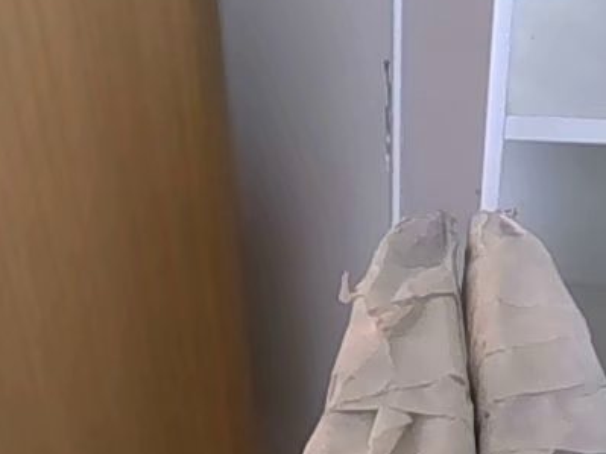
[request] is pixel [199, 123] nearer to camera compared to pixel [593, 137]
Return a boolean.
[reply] true
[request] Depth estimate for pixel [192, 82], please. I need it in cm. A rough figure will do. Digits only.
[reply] 41
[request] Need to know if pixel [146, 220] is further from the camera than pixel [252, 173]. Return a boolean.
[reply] false
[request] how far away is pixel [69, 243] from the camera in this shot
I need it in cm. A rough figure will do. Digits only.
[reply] 46
